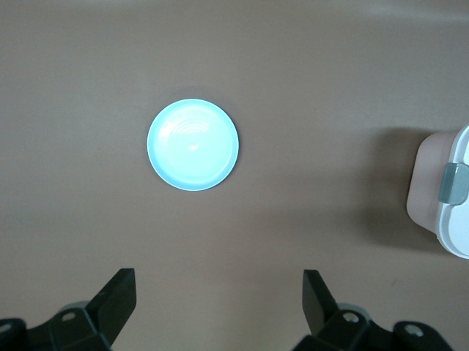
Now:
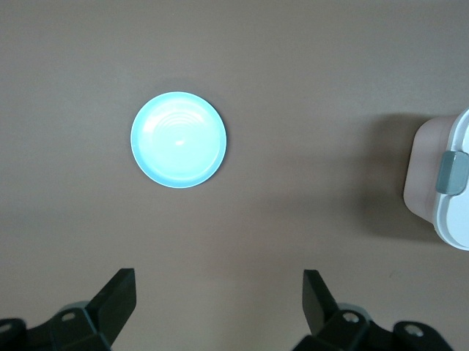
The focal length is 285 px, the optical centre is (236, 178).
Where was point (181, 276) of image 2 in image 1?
[188, 277]
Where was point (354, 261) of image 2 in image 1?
[357, 268]
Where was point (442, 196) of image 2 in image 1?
[444, 205]
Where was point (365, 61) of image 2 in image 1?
[372, 77]
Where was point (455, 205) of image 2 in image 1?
[457, 215]
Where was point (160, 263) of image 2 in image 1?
[168, 264]
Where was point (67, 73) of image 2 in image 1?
[90, 78]
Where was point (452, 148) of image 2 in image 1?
[454, 161]
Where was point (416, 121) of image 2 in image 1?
[420, 135]
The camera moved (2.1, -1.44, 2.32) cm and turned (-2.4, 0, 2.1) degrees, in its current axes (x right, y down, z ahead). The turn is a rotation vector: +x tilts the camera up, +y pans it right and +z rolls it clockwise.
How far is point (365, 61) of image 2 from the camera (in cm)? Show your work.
Match in image 1: (372, 77)
Lens distortion: small
Without the rotation = (372, 77) rotated by (2.4, 0, -2.1) degrees = (370, 58)
Parallax in x = 370 − 365 = 5 px, too small to triangulate
Estimated depth ≈ 53.9 cm
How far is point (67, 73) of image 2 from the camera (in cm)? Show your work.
Match in image 1: (90, 78)
Lens distortion: small
Without the rotation = (90, 78) rotated by (2.4, 0, -2.1) degrees = (84, 70)
Parallax in x = 84 − 67 = 17 px
Pixels from centre = 84 − 236 = -152 px
Depth = (focal length × move right − pixels from centre × move ahead) / parallax = (285 × 2.1 − (-152) × 2.32) / 17 = (598.5 − (-352.64)) / 17 = 951.14 / 17 = 55.9 cm
